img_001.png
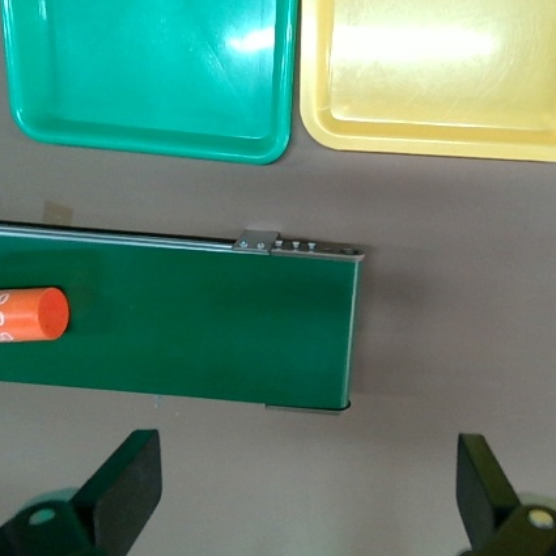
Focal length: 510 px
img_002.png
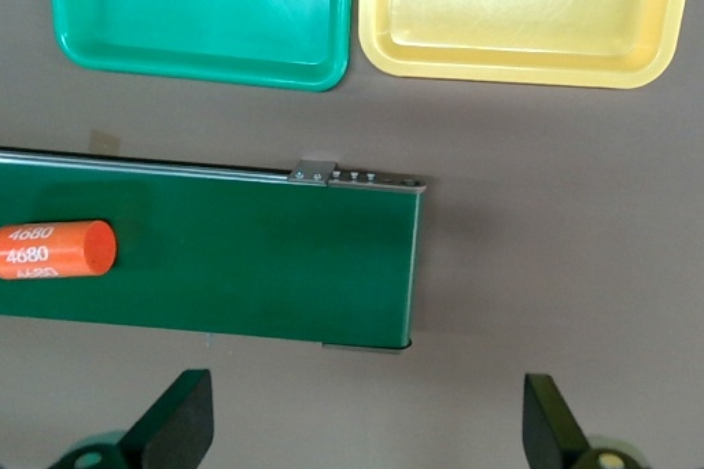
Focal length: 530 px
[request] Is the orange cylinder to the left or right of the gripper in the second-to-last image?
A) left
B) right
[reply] A
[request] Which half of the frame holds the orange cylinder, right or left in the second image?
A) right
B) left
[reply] B
